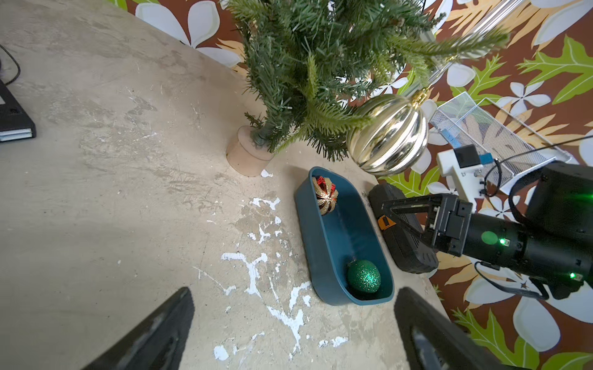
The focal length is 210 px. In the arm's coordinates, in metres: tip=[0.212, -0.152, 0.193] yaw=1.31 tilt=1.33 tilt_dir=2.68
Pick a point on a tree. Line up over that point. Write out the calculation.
Tree: pixel (324, 50)
Spot straight below the gripper: (175, 356)
Error right in the picture ≈ -0.012 m (as if seen from straight overhead; perspective puts the point's pixel right of the landing spot)
Error up in the picture ≈ 0.176 m
Picture right, in the arm's axes = (cos(yaw), sin(yaw)) = (cos(1.31), sin(1.31)) = (0.258, 0.966)
Picture up, in the arm's axes = (-sin(yaw), cos(yaw)) = (-0.966, 0.258)
Move = error right * picture right + error up * picture up = -0.012 * (0.258, 0.966) + 0.176 * (-0.966, 0.258) = (-0.173, 0.034) m
New position = tip + move = (0.212, -0.152) + (-0.173, 0.034) = (0.039, -0.118) m
Distance to move = sqrt((-0.173)^2 + 0.034^2) = 0.176 m
Lined up before the move (within 0.02 m)? 0.176 >= 0.02, so no
